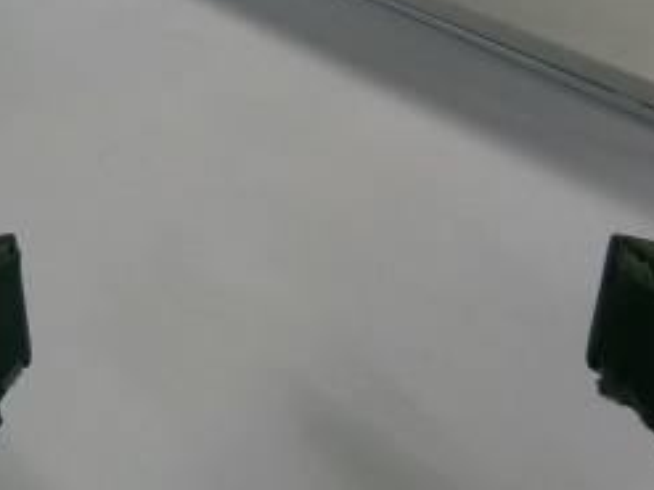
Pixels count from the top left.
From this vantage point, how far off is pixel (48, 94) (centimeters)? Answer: 23.4 cm.
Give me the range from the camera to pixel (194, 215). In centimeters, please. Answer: 20.1 cm.
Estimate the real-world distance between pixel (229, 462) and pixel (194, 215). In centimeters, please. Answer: 8.4 cm.
